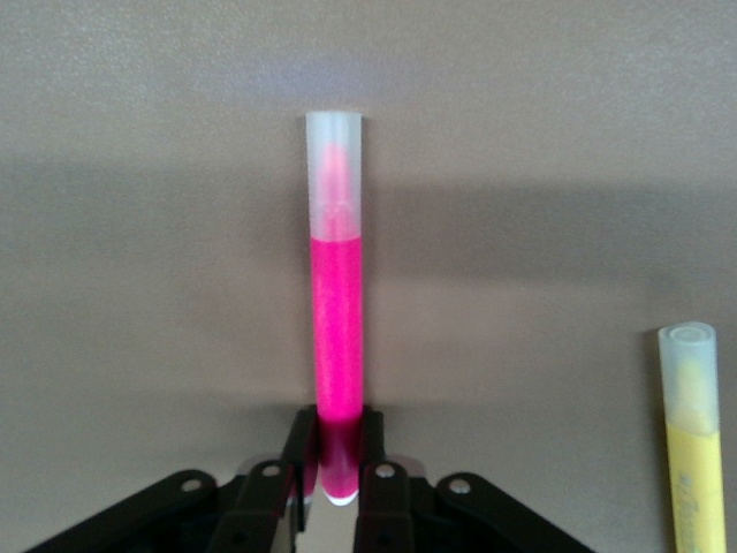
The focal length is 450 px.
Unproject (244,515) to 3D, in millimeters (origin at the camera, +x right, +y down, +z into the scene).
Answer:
(-27, 51, 95)

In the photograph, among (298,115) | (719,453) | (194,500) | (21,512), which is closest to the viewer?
(194,500)

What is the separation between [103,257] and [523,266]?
13.4 cm

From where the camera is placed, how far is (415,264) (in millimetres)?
141

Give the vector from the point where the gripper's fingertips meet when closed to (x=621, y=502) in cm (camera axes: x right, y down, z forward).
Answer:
(10.5, 2.5, 0.3)

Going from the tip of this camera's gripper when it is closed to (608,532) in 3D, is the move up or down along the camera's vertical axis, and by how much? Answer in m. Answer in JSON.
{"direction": "down", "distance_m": 0.039}

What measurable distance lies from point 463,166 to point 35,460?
7.34 inches

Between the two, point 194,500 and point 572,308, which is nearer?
point 194,500

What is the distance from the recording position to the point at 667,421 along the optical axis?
5.95 inches

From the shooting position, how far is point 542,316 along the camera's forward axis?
145 mm

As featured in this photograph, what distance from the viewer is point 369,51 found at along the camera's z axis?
4.82 inches

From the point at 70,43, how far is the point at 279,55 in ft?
0.191

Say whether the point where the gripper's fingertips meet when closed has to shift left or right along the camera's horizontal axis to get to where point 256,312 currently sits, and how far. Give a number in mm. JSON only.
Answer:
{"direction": "left", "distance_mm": 27}

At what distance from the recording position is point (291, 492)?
11.7 cm

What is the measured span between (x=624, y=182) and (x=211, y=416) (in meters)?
0.156

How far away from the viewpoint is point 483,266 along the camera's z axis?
0.141 m

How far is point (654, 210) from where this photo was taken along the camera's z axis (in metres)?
0.135

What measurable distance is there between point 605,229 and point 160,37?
0.141 m

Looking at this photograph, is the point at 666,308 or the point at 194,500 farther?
the point at 666,308

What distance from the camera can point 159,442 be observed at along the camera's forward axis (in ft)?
0.532

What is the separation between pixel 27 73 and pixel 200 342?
9.3cm

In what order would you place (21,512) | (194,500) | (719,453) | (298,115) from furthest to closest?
(21,512)
(719,453)
(298,115)
(194,500)

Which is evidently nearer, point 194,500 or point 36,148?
point 194,500

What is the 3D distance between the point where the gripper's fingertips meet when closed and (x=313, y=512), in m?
0.032

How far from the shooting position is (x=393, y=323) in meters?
0.147

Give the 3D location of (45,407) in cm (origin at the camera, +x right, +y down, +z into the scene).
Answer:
(-11.7, 4.6, 15.8)

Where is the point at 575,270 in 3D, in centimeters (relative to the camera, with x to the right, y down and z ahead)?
(6.4, -0.3, 14.0)
